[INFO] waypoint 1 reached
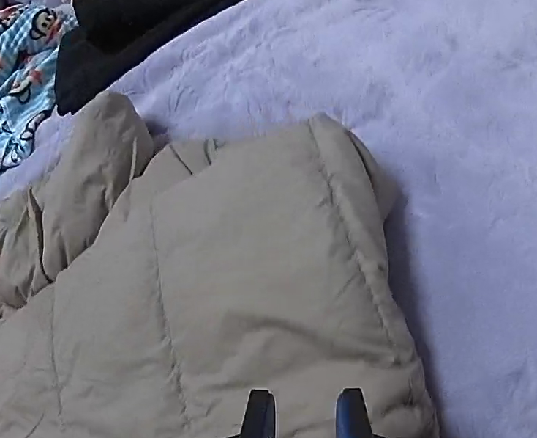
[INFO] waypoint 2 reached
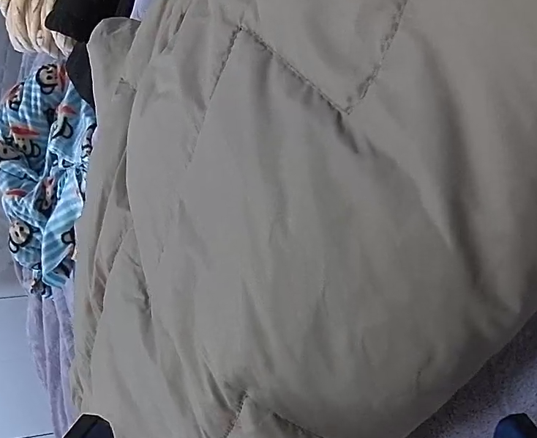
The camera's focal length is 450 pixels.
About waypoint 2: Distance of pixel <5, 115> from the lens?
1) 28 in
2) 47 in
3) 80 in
1

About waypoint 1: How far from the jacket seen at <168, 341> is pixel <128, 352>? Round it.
1 in

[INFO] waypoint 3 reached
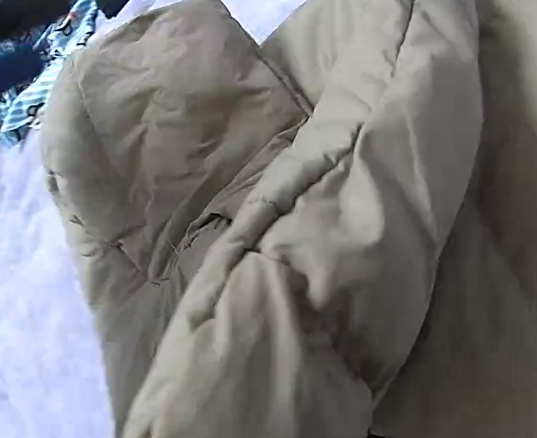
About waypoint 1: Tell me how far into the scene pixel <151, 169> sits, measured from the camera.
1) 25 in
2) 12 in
2

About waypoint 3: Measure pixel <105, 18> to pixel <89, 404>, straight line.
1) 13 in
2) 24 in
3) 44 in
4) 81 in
2

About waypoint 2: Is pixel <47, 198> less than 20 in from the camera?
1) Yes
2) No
2

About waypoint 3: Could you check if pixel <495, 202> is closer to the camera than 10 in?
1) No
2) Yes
2

